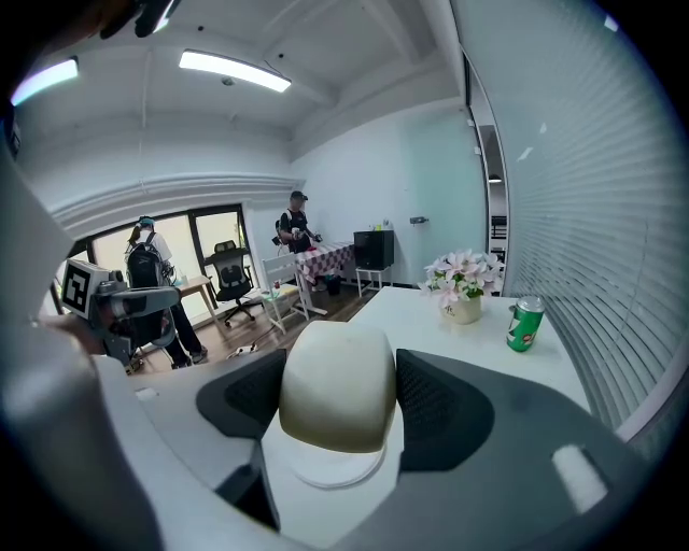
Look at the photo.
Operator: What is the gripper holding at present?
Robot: A rounded, cream-coloured object
Operator: How far into the scene is the point at (287,260), counting from the camera?
Robot: approx. 1.72 metres
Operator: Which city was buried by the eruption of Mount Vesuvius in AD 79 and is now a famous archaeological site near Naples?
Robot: The city was Pompeii.
Operator: Identify whichever of the point at (427,225) and the bun located at (336,386) lies farther from the camera.
Robot: the point at (427,225)
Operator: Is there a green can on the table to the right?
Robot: Yes, a green can stands on the table to the right.
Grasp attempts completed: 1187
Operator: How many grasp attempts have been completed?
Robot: 1187 grasp attempts
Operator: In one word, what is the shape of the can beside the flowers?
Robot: Cylindrical
Operator: Is the point at (300,274) located more distant from the camera compared to the point at (339,268)?
Robot: no
Operator: Depth estimate for the point at (371,320), please.
Robot: approx. 0.49 metres
